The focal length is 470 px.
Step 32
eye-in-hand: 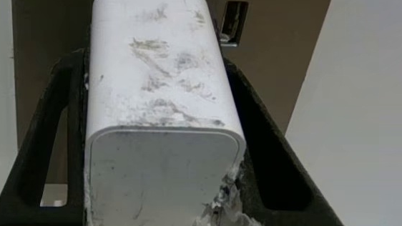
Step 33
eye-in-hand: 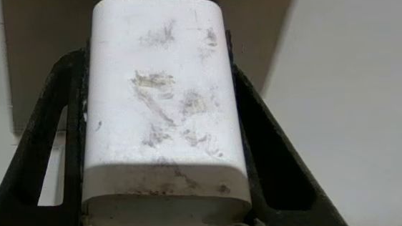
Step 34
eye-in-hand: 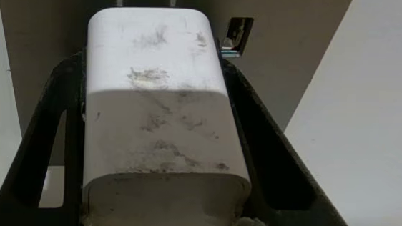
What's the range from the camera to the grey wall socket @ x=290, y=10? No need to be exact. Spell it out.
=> thirteen centimetres
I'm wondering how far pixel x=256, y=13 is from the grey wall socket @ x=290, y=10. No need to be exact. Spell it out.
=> one centimetre
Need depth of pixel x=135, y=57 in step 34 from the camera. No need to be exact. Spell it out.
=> eleven centimetres
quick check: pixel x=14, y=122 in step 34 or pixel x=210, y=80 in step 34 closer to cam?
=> pixel x=210, y=80 in step 34
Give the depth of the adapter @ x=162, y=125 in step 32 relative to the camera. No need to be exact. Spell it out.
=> nine centimetres
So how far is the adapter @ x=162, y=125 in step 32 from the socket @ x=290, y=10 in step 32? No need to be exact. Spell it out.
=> seven centimetres
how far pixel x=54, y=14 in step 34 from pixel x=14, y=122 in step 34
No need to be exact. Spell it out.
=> six centimetres
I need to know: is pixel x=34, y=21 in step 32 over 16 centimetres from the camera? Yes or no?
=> no
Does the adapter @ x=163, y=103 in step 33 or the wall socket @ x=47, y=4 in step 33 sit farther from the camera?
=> the wall socket
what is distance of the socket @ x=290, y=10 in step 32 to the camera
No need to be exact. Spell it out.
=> fourteen centimetres
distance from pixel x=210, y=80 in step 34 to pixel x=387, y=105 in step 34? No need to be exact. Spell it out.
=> ten centimetres
